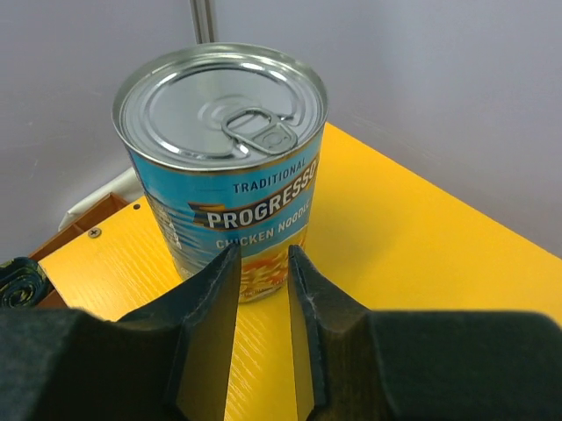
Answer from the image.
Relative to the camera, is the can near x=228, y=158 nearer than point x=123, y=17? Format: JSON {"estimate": true}
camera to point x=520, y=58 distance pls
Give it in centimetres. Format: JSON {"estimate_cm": 31.2}
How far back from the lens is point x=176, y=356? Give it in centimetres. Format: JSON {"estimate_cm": 5.6}
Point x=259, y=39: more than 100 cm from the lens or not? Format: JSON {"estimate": false}
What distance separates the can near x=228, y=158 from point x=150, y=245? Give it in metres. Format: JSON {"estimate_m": 0.133}
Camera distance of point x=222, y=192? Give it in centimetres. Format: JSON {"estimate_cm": 11.7}
